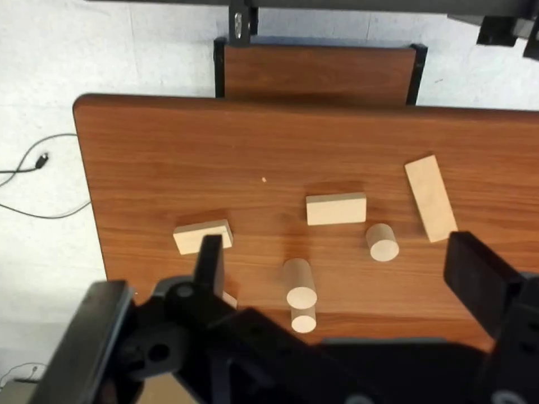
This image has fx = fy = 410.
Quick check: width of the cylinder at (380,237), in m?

0.028 m

